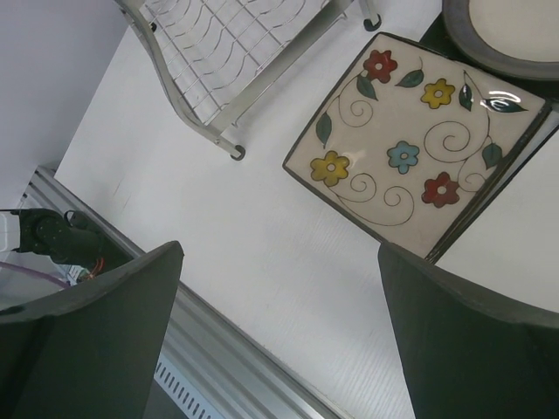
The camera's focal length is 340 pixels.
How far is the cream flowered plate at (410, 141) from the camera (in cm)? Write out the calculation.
Physical size ≈ 20.8 cm
Opposite edges: (354, 221), (465, 65)
Size in the image = √((465 - 354)² + (221 - 65)²) = 191 px
Distance from the camera = focal length · physical size / size in the image = 340 · 20.8 / 191 = 37.0 cm
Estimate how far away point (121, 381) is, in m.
0.098
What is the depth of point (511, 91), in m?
0.344
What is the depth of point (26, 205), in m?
0.763
